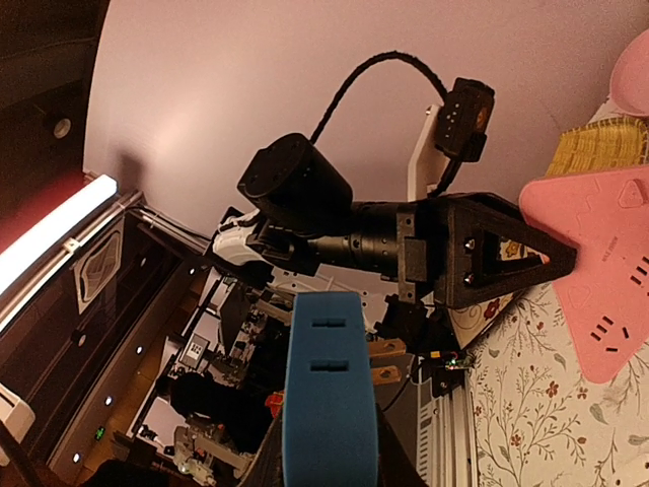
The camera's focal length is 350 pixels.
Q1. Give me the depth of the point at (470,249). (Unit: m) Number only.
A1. 0.187

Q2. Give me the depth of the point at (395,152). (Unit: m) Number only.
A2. 0.632

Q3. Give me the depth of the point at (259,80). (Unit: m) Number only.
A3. 0.588

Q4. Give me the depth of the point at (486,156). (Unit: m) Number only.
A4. 0.601

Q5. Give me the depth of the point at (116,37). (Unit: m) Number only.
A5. 0.558

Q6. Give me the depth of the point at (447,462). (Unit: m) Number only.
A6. 0.414

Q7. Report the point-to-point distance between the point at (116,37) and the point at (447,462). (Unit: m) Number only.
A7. 0.998

